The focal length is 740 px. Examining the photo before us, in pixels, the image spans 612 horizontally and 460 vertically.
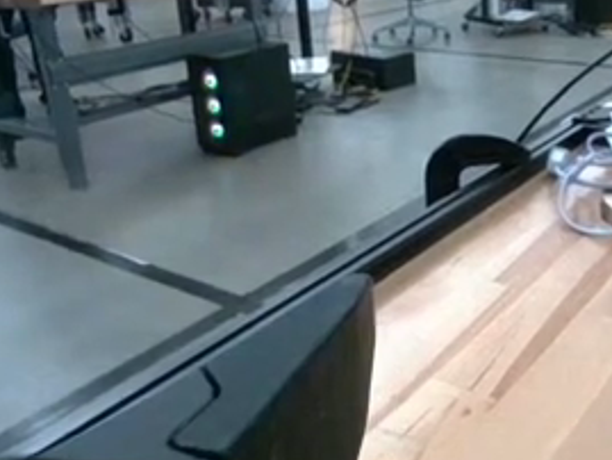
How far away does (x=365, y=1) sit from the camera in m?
4.938

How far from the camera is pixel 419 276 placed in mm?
534

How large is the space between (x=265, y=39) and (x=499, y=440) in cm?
333.5

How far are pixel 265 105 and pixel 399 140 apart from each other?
25.31 inches

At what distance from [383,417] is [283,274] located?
1871mm

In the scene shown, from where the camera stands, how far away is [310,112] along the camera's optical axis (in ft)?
12.873

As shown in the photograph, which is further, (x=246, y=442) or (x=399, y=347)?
(x=399, y=347)

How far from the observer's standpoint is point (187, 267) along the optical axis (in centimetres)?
237.6

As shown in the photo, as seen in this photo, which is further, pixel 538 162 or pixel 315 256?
pixel 315 256

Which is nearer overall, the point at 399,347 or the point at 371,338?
the point at 371,338

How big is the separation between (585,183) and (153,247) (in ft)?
6.802

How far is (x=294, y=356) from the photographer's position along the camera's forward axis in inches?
3.17

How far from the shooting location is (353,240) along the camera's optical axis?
7.941ft

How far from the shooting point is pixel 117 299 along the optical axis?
2.244 metres

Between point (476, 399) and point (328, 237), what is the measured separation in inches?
81.55

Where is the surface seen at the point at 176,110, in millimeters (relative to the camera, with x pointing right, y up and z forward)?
(-674, 652, 4219)

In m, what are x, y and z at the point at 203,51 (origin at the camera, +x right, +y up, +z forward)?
(-0.431, 0.788, 3.383)

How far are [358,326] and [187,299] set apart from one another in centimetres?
212.6

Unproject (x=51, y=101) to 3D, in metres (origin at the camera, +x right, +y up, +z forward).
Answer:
(-0.940, 0.494, 3.056)

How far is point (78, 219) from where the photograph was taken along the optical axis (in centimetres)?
285.1

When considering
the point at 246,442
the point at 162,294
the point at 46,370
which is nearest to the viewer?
the point at 246,442

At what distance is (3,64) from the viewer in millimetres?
3514

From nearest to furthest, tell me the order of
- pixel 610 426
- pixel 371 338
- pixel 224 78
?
pixel 371 338, pixel 610 426, pixel 224 78
